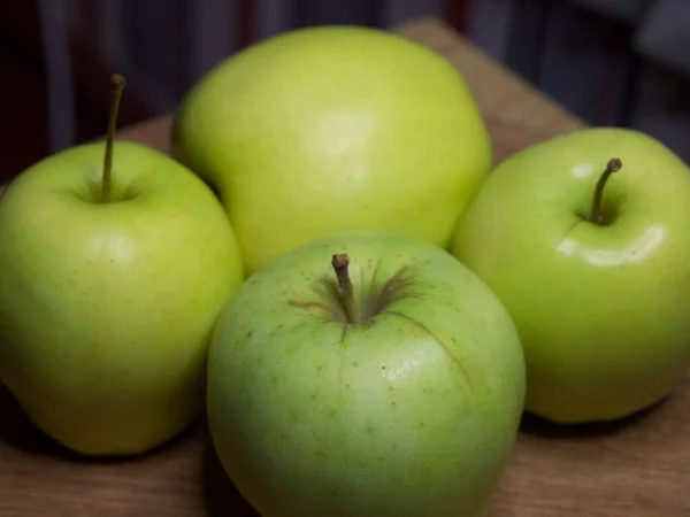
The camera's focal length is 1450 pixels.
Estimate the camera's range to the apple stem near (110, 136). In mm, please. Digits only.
339
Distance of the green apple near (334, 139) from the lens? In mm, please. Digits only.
357
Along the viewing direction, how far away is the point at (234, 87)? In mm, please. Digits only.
372
